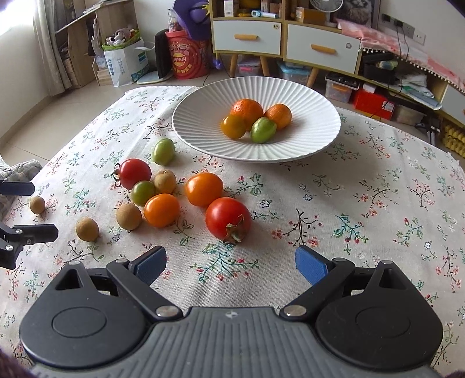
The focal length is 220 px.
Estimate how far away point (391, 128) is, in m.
0.290
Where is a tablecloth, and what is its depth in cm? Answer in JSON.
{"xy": [363, 203], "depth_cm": 20.6}
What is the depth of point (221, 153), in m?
0.202
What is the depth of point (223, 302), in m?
0.156
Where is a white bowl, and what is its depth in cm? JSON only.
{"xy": [203, 116], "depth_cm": 27.5}
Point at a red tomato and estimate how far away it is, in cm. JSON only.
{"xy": [228, 219], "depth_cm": 16.6}
